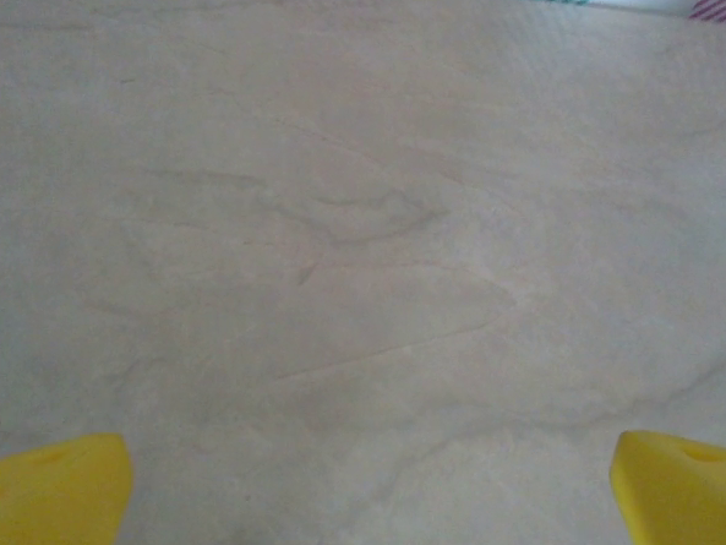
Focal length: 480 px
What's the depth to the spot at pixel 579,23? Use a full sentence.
The camera is separated from the spot at pixel 579,23 by 377 mm.
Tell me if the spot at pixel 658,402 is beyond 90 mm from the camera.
yes
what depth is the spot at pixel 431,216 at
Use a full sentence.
The photo places the spot at pixel 431,216 at a depth of 256 mm.
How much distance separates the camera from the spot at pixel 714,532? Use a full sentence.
The camera sees the spot at pixel 714,532 at a depth of 67 mm.
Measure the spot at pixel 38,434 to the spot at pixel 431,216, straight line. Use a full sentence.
The spot at pixel 38,434 and the spot at pixel 431,216 are 198 mm apart.
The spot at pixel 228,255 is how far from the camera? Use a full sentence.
In camera coordinates, the spot at pixel 228,255 has a depth of 231 mm.
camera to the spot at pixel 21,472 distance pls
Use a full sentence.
Judging by eye, the spot at pixel 21,472 is 74 mm from the camera.
